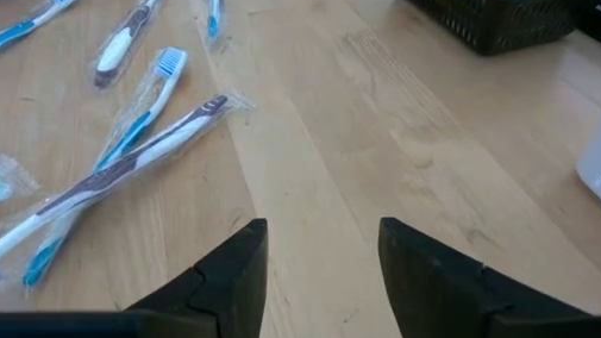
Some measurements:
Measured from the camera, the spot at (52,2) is 35.5 cm away.
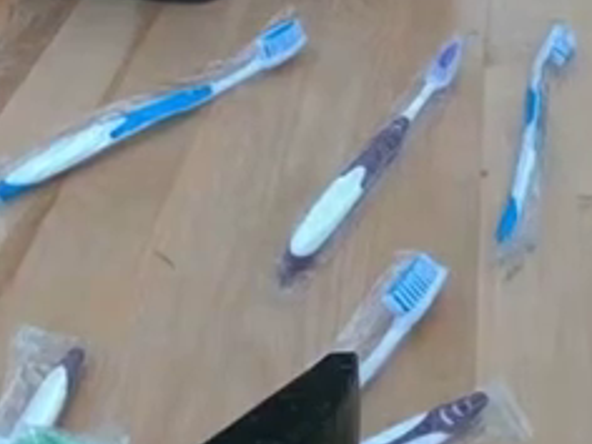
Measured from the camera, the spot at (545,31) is 48.0 cm away.
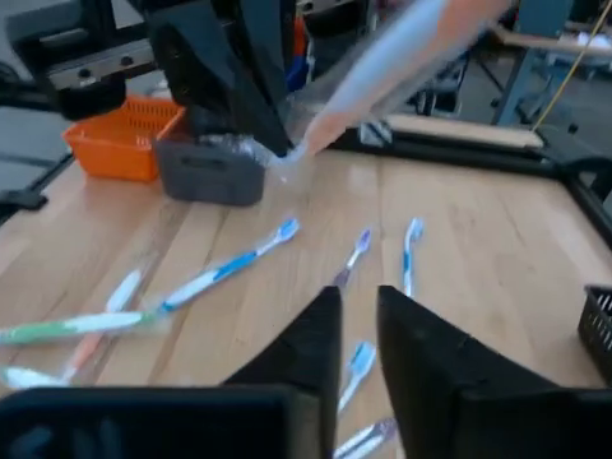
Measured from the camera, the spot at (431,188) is 59.8 cm away.
